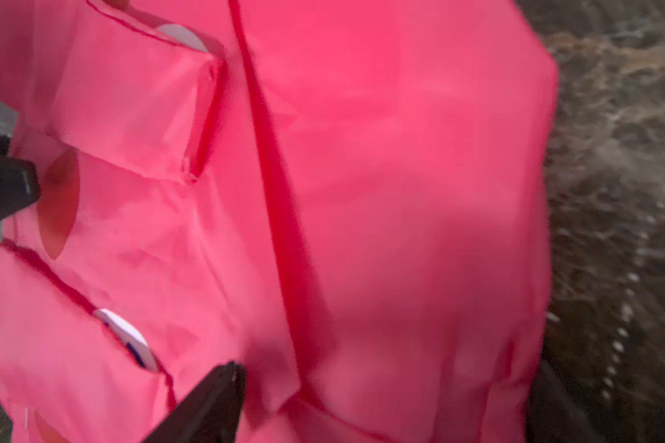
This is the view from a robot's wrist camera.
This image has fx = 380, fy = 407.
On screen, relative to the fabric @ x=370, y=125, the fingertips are lower.
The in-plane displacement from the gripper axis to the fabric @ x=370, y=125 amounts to 0.3 cm left and 5.1 cm up.
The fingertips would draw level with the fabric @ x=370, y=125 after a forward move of 3.6 cm.
